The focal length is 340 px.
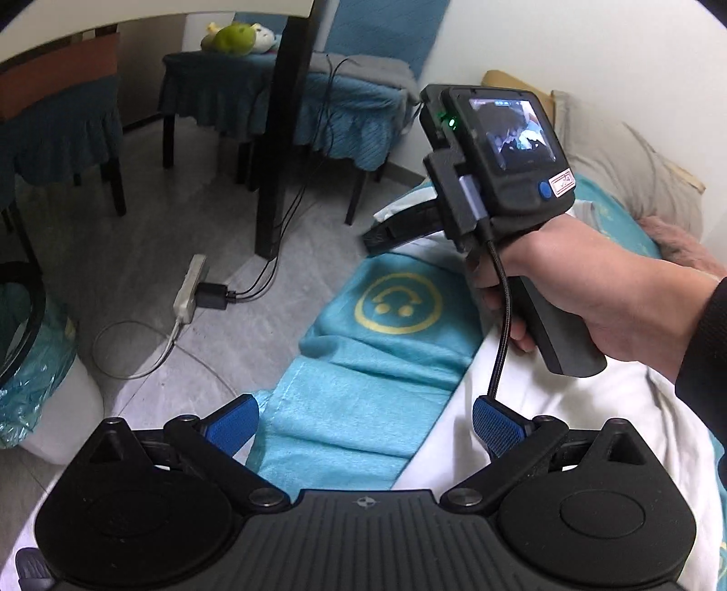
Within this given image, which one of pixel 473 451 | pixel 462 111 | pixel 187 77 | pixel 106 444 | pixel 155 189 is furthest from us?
pixel 155 189

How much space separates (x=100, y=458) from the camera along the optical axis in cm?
6.4

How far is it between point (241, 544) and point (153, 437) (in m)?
0.056

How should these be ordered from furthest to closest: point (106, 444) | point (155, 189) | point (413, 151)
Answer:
point (413, 151), point (155, 189), point (106, 444)

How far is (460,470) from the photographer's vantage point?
16.6 centimetres

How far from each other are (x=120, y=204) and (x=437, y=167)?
972 millimetres

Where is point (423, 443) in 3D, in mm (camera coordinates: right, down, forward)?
(31, 68, 174)

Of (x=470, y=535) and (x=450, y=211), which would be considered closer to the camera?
(x=470, y=535)

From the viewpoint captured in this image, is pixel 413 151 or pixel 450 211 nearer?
pixel 450 211

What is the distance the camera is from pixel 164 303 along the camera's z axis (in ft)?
2.109

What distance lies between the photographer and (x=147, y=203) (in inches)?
31.78

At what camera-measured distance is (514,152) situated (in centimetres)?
15.1

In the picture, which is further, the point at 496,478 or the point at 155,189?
the point at 155,189

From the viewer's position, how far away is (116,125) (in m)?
0.560

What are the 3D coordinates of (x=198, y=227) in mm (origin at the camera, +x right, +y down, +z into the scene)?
(-447, -239, 802)

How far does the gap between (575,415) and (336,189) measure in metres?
1.003

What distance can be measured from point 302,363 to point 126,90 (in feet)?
4.491

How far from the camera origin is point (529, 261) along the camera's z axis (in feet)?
0.547

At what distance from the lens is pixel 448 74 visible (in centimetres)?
89.1

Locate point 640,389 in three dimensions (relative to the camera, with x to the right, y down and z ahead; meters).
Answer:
(0.271, 0.072, 0.248)

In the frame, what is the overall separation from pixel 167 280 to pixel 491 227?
73.3 cm

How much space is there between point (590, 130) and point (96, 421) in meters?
1.340

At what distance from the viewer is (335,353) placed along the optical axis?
0.238m
